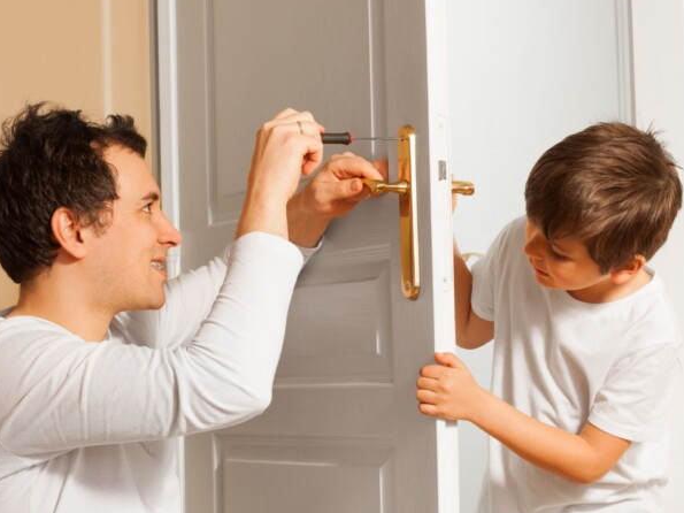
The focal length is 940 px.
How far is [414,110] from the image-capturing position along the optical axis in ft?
4.18

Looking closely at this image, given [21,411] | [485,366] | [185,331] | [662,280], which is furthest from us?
[485,366]

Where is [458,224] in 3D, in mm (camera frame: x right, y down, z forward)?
(332, -90, 2713)

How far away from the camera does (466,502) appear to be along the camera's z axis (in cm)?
273

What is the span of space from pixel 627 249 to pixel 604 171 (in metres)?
0.12

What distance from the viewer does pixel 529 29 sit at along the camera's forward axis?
285 cm

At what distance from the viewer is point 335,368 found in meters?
1.47

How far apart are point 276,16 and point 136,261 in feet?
1.86

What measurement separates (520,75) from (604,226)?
4.85 ft

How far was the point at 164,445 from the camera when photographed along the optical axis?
1377 millimetres

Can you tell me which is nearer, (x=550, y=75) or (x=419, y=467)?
(x=419, y=467)

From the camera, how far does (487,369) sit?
2728 mm

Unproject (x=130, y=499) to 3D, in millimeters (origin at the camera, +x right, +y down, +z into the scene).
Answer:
(-288, 331, 1270)

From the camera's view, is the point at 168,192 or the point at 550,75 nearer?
the point at 168,192

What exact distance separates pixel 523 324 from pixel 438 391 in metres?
0.48

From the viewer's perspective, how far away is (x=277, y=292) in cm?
118

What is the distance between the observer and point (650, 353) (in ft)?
5.09

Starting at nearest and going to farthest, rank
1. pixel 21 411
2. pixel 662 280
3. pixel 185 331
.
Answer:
pixel 21 411 → pixel 185 331 → pixel 662 280

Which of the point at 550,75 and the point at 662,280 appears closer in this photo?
the point at 662,280

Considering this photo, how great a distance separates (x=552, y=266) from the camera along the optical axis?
1.49 metres

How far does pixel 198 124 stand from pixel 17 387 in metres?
0.84

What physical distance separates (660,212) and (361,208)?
19.0 inches

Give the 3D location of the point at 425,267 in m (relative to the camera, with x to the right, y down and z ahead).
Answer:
(0.11, 0.01, 1.24)
